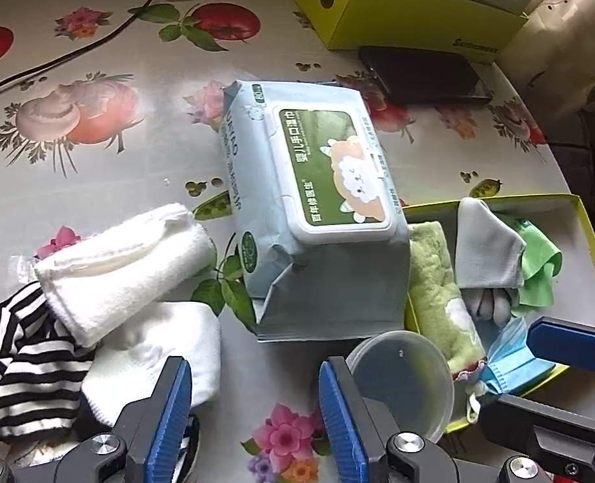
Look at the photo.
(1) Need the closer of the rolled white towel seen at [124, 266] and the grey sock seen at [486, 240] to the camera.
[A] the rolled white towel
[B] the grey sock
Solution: [A] the rolled white towel
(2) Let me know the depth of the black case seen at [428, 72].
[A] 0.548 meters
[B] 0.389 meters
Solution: [B] 0.389 meters
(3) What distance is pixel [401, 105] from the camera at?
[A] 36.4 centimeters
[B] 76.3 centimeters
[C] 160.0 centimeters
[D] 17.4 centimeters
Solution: [A] 36.4 centimeters
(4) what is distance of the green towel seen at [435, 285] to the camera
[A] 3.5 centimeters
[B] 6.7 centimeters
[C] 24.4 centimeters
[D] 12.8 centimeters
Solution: [C] 24.4 centimeters
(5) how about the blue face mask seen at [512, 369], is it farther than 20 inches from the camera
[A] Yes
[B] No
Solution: [B] No
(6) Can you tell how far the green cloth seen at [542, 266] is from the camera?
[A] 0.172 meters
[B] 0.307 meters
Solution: [B] 0.307 meters
